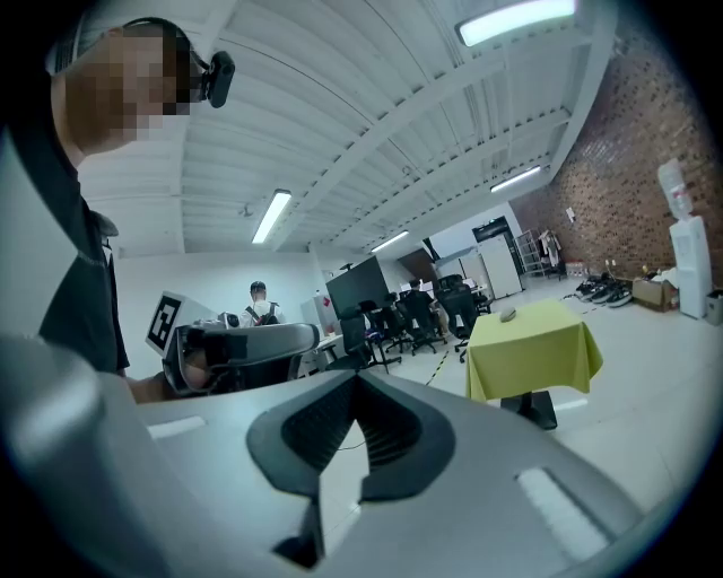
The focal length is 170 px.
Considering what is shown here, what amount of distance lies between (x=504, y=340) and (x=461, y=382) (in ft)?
4.11

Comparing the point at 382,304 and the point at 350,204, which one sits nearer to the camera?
the point at 382,304

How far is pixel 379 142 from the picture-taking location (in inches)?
59.21

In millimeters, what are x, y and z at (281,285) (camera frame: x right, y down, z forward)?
(-1556, -37, 3232)

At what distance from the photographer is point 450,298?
1978mm

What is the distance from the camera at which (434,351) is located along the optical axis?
2536 mm

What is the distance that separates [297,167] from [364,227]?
2.13 meters

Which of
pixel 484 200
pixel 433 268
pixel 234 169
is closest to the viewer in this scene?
pixel 234 169

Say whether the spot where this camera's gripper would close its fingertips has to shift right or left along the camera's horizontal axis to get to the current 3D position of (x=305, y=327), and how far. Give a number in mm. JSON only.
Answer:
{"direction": "left", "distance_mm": 43}

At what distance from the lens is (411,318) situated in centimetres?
280.3

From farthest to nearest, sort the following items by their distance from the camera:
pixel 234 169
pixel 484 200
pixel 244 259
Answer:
pixel 484 200 > pixel 244 259 > pixel 234 169

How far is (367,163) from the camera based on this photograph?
2.02m

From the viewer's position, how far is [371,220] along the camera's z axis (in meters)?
3.48

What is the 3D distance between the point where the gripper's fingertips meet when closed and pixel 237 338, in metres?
0.10

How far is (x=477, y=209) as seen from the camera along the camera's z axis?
12.128 ft

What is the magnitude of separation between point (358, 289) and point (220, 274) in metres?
2.40

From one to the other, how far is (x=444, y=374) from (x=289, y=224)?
325.1cm

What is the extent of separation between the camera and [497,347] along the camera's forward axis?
671mm

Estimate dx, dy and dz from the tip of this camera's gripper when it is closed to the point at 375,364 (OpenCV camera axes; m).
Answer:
(0.274, 1.231, 2.564)

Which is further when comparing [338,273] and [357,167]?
[338,273]

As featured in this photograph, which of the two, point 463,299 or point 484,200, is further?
point 484,200

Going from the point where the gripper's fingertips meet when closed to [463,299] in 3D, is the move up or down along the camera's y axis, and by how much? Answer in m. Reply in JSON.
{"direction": "down", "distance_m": 0.101}

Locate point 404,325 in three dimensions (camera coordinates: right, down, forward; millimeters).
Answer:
(864, 740, 3127)

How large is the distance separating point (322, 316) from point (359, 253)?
266.7 centimetres

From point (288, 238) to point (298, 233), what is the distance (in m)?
0.27

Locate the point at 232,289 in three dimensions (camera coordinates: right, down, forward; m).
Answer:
(-2.202, 0.047, 2.542)

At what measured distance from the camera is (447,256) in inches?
204.79
